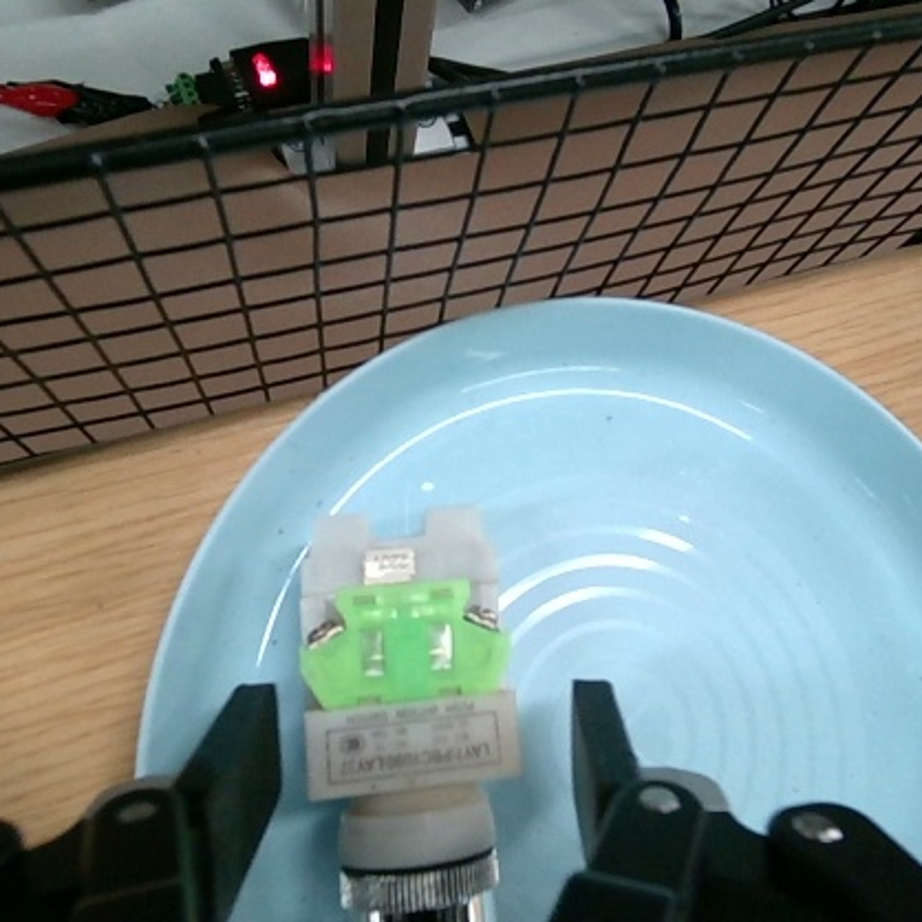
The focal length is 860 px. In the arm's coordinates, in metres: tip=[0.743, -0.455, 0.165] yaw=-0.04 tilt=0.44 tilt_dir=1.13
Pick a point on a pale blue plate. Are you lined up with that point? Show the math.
Pale blue plate: at (757, 592)
Going straight down, the gripper lands at: (425, 725)
Gap right in the picture ~ 0.078 m
Gap up in the picture ~ 0.026 m
Picture right, in the arm's axes = (cos(yaw), sin(yaw)) = (cos(-0.04), sin(-0.04)) = (0.999, -0.040)
Picture up, in the arm's axes = (-sin(yaw), cos(yaw)) = (0.040, 0.999)
Move = gap right * picture right + gap up * picture up = 0.078 * (0.999, -0.040) + 0.026 * (0.040, 0.999) = (0.079, 0.023) m
New position = tip + move = (0.743, -0.455) + (0.079, 0.023) = (0.822, -0.432) m
Distance to move = sqrt(0.079**2 + 0.023**2) = 0.082 m
Lined up (within 0.02 m)? 0.082 >= 0.02, so no
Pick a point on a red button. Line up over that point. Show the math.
Red button: at (409, 678)
Going straight down, the gripper lands at: (425, 725)
Gap right in the picture ~ -0.004 m
Gap up in the picture ~ 0.009 m
Picture right, in the arm's axes = (cos(yaw), sin(yaw)) = (cos(-0.04), sin(-0.04)) = (0.999, -0.040)
Picture up, in the arm's axes = (-sin(yaw), cos(yaw)) = (0.040, 0.999)
Move = gap right * picture right + gap up * picture up = -0.004 * (0.999, -0.040) + 0.009 * (0.040, 0.999) = (-0.004, 0.009) m
New position = tip + move = (0.743, -0.455) + (-0.004, 0.009) = (0.739, -0.446) m
Distance to move = sqrt((-0.004)**2 + 0.009**2) = 0.010 m
Lined up to begin with (within 0.02 m)? 0.010 < 0.02, so yes
